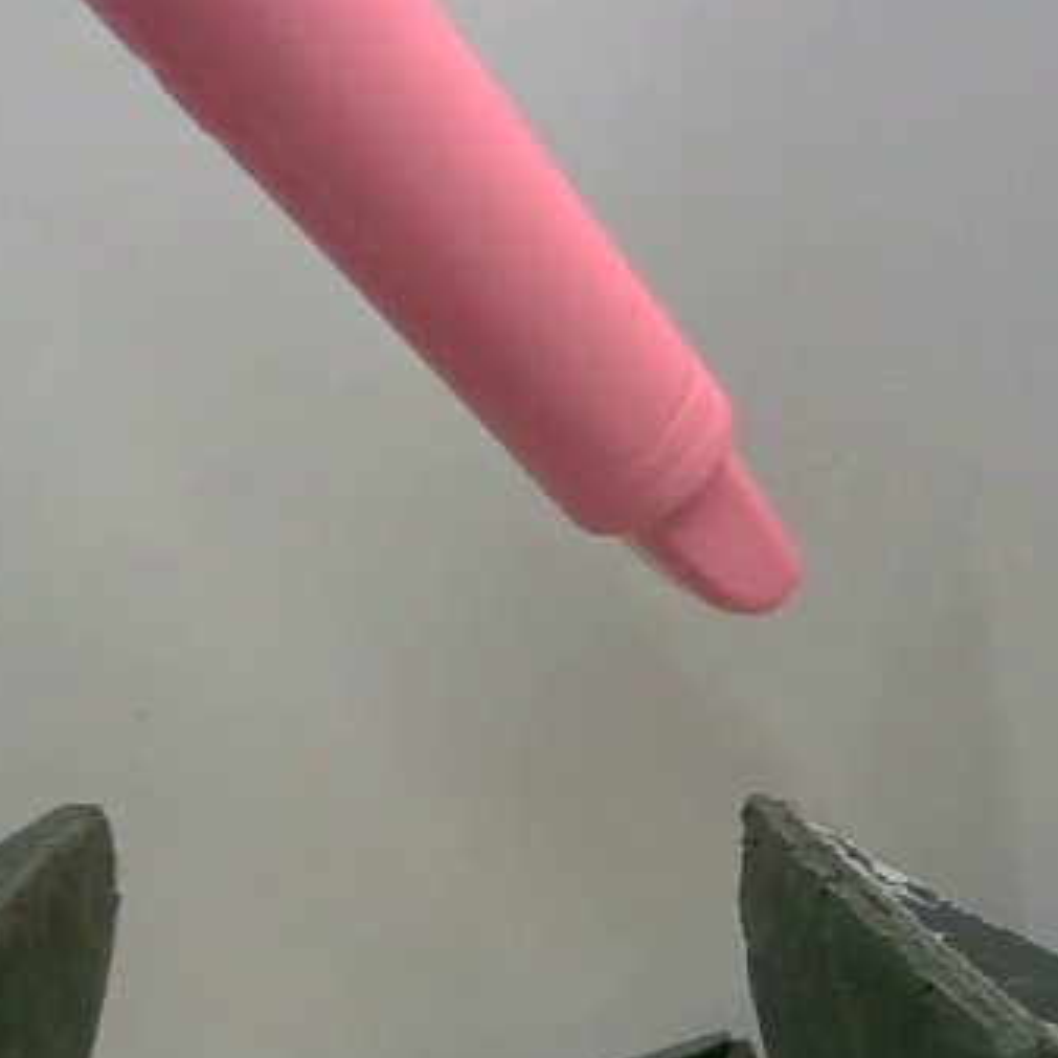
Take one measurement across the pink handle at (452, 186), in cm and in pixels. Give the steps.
True size ≈ 3.0 cm
Edge pixels: (349, 281), (523, 122)
Size in pixels = √((523 − 349)² + (281 − 122)²) = 236 px
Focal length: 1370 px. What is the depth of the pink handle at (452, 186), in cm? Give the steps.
Depth = focal length × true size ÷ size in pixels = 1370 × 3.0 ÷ 236 = 17.4 cm
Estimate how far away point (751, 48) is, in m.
0.430
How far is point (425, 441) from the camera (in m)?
0.461
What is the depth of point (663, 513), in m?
0.210
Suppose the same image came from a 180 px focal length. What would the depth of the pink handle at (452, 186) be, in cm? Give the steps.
Depth = focal length × true size ÷ size in pixels = 180 × 3.0 ÷ 236 = 2.3 cm
